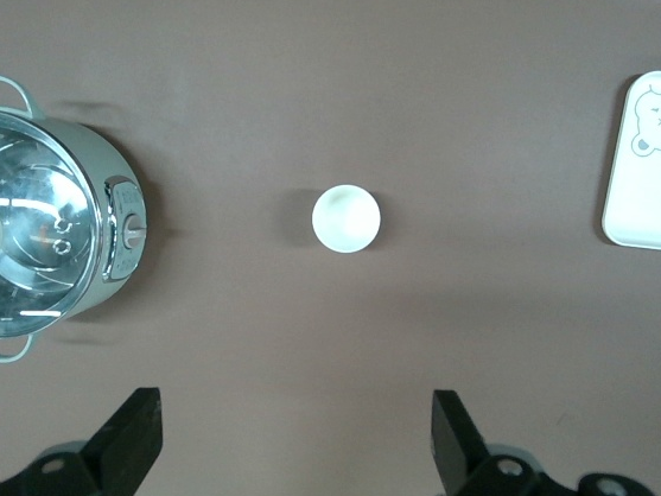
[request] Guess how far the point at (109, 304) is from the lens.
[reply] 623 millimetres
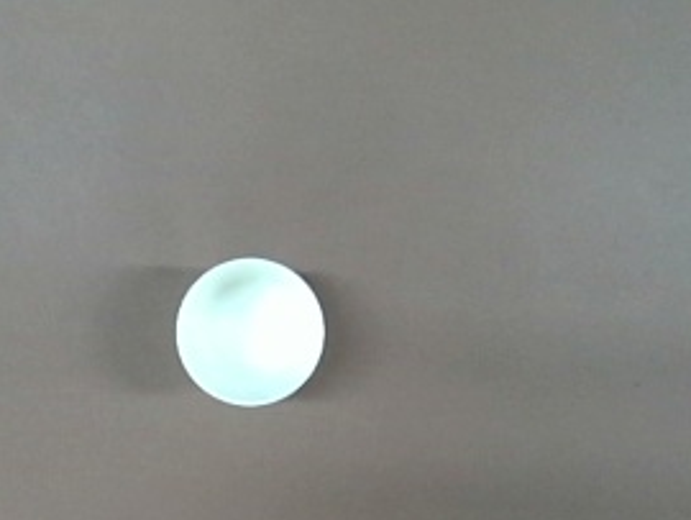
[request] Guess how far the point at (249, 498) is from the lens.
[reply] 599 millimetres
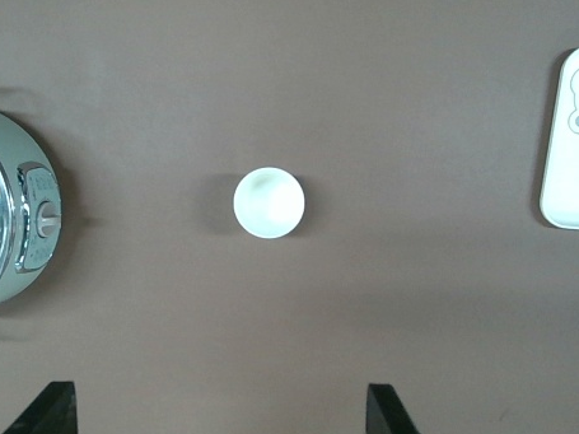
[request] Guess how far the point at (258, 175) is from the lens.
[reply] 542 millimetres
